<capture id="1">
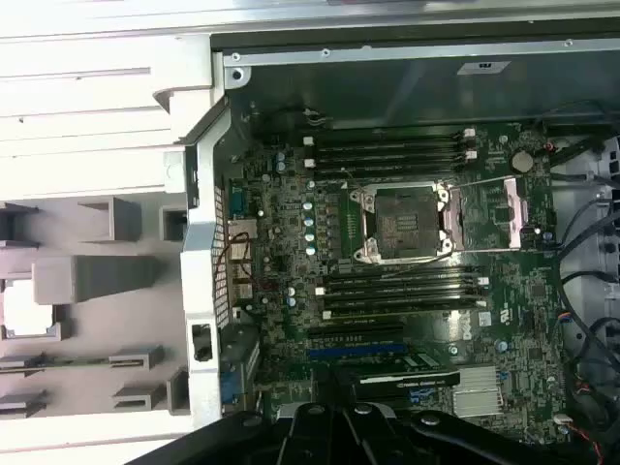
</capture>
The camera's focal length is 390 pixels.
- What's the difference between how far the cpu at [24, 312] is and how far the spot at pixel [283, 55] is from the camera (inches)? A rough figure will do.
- 5 inches
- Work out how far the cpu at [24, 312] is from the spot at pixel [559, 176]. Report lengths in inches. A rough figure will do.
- 21 inches
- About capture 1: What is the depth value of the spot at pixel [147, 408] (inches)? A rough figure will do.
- 13 inches
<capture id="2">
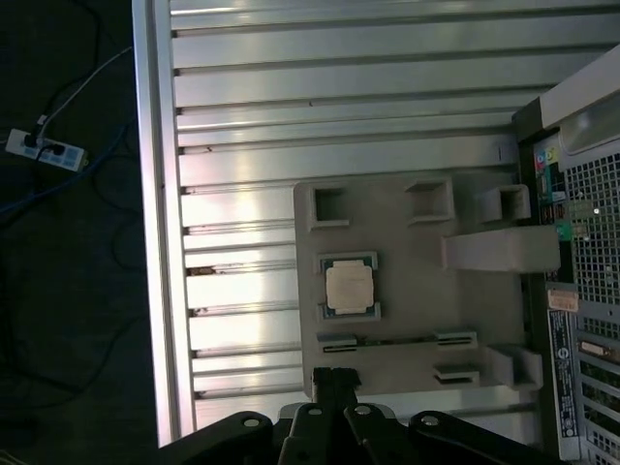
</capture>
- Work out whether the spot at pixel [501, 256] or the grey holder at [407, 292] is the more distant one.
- the grey holder at [407, 292]
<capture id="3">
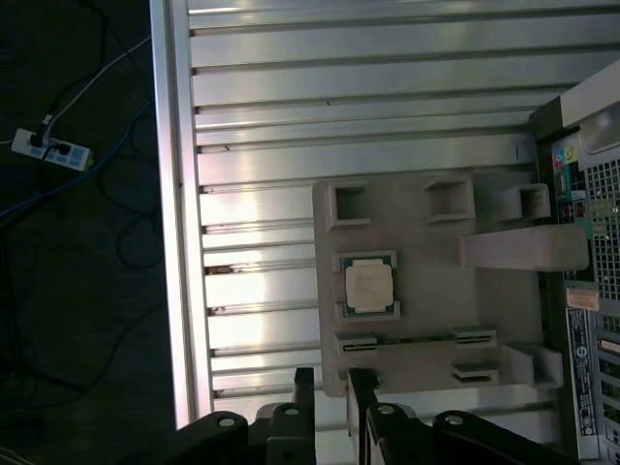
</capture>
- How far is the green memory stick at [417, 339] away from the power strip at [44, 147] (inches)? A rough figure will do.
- 50 inches
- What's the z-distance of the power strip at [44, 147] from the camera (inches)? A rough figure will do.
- 46 inches
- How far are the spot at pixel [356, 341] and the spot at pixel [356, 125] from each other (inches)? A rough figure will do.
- 8 inches
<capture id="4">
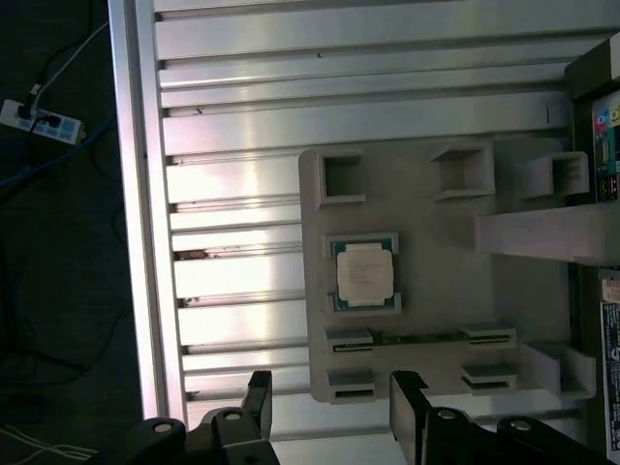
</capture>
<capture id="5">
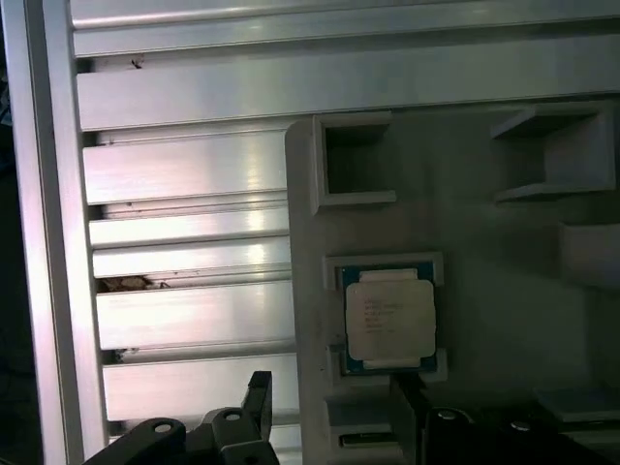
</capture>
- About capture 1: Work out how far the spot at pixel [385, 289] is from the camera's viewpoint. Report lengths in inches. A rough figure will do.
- 14 inches
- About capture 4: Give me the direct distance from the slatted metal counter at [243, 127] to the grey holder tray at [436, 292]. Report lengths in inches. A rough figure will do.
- 8 inches
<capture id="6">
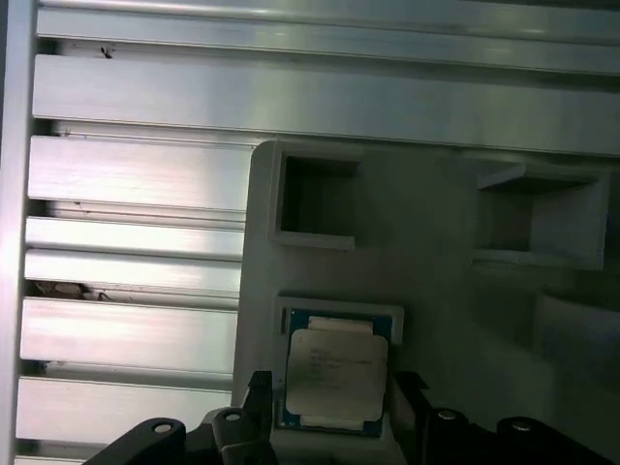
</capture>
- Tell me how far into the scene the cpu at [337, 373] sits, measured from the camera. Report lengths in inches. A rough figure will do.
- 7 inches
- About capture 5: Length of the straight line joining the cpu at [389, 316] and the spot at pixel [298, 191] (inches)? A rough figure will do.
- 3 inches
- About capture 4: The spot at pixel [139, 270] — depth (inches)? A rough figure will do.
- 12 inches
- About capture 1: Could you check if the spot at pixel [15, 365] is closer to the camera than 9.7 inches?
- no
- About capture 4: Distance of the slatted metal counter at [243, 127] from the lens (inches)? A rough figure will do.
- 12 inches
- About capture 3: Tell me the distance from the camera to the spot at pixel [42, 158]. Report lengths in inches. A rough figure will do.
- 46 inches
